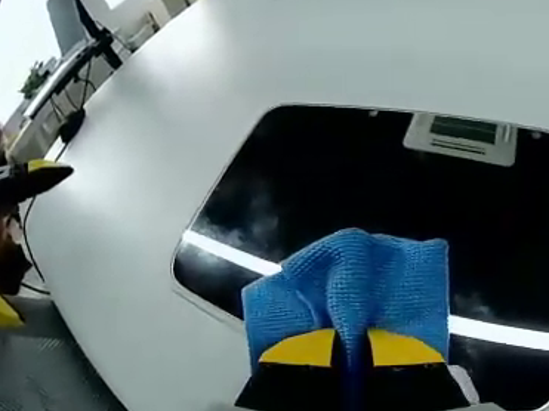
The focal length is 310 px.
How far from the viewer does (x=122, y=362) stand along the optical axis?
0.185 meters

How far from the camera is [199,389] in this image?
15.2 cm

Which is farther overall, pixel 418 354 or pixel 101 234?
pixel 101 234

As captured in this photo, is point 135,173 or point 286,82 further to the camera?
point 135,173

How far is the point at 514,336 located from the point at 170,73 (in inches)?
20.41

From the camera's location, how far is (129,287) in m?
0.219

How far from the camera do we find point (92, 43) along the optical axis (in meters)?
0.681

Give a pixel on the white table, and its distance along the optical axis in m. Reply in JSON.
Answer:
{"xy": [509, 25], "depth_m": 0.205}

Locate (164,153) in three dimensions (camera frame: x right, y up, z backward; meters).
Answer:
(-0.113, 0.051, -0.300)

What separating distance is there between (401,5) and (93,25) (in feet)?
3.028

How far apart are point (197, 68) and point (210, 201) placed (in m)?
0.268

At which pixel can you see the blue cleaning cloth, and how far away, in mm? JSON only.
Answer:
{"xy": [351, 280], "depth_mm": 111}

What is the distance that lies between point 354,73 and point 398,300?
8.14 inches

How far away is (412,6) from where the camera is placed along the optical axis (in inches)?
11.36

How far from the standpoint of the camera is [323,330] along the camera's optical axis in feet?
0.350

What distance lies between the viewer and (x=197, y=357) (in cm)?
16.4

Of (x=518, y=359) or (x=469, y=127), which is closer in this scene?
(x=518, y=359)

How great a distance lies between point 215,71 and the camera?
0.367 meters

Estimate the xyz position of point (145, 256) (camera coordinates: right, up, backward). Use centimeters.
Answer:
(-10.3, -4.0, -22.9)
